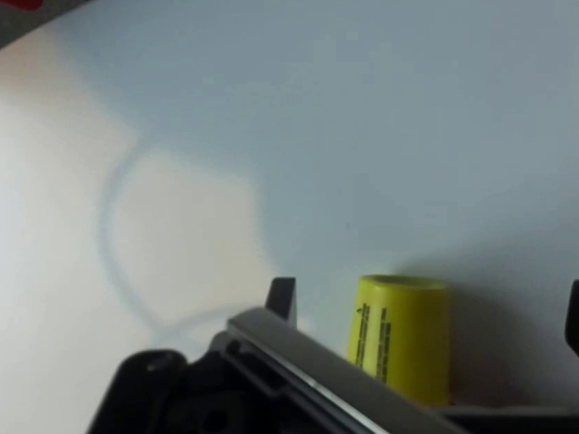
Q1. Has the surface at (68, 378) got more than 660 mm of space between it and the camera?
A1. nope

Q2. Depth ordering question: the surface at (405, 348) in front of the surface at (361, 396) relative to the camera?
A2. nope

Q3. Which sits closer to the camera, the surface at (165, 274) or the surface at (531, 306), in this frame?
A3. the surface at (531, 306)

